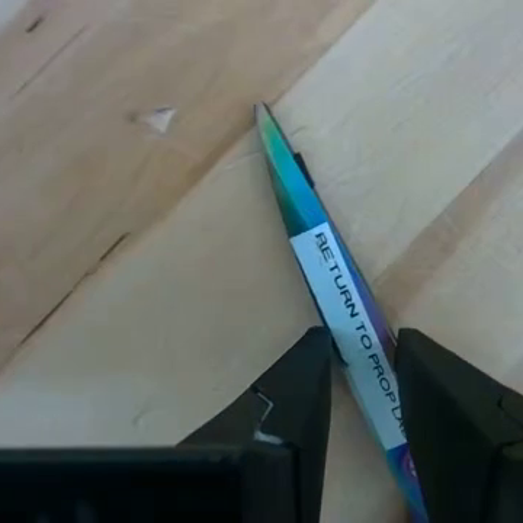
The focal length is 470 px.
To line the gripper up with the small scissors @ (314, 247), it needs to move 1.1 cm left.
